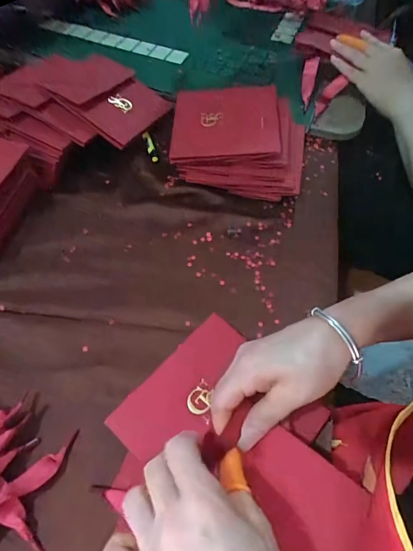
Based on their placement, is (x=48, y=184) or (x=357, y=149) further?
(x=357, y=149)

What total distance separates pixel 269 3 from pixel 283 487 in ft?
2.611

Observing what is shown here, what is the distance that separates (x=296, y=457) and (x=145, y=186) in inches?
13.95

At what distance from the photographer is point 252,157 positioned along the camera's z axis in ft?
1.502

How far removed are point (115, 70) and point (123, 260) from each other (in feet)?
1.055

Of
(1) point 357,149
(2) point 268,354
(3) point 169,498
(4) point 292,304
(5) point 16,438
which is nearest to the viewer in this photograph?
(3) point 169,498

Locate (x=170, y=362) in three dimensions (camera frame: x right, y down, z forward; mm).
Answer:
(-33, 79, 338)

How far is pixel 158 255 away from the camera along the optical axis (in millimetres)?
434

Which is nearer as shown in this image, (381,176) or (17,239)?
(17,239)

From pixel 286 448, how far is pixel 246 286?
185 millimetres

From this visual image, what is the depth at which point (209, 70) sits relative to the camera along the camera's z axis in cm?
61.5

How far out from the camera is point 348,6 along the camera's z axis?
73.3cm

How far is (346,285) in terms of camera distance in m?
0.757

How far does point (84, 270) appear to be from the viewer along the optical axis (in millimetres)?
420

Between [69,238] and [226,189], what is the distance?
0.205 m

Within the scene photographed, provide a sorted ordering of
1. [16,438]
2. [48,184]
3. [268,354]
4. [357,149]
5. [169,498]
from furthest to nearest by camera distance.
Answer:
1. [357,149]
2. [48,184]
3. [16,438]
4. [268,354]
5. [169,498]

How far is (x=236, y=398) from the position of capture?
0.259m

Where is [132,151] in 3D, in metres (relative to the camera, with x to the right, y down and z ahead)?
(-0.099, -0.164, 0.490)

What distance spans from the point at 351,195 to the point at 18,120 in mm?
527

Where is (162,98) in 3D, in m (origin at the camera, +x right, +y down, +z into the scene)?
(-0.067, -0.270, 0.561)

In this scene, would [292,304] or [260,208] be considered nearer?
[292,304]

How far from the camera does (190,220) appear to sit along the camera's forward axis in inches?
17.99

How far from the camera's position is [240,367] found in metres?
0.259
